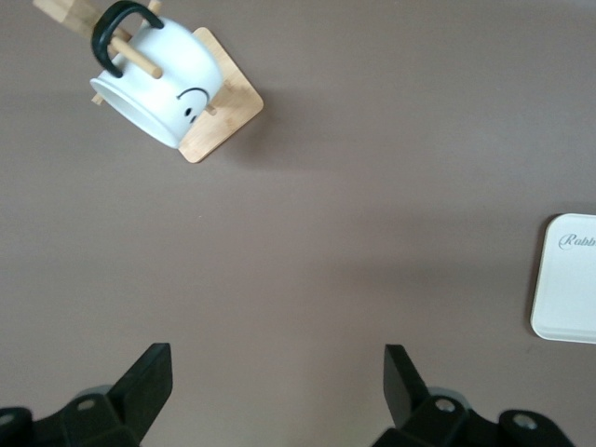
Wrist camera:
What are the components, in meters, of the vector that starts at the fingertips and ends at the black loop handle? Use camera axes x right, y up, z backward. (-0.143, 0.227, -0.121)
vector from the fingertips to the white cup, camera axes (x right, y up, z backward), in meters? (-0.113, 0.170, -0.155)
